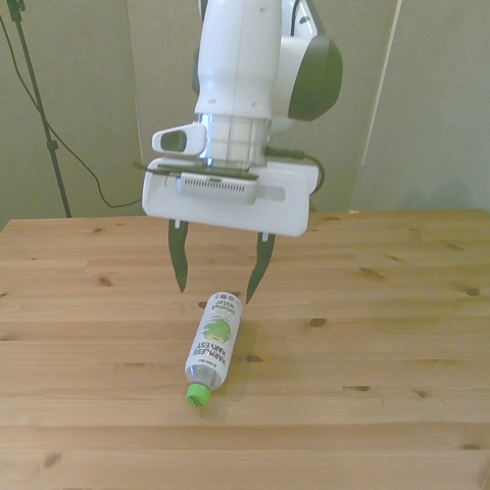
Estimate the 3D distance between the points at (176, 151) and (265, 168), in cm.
10.2
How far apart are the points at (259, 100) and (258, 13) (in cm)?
7.9
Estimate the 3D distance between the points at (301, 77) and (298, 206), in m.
0.156
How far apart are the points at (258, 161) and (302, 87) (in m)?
0.115
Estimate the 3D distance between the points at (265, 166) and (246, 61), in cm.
11.0
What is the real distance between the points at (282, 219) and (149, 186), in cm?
16.2
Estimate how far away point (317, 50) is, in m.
0.466
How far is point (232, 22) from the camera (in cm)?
38.8
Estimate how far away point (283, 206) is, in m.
0.449
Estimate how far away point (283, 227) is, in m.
0.455
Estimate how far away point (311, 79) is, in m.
0.465
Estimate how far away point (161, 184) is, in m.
0.479
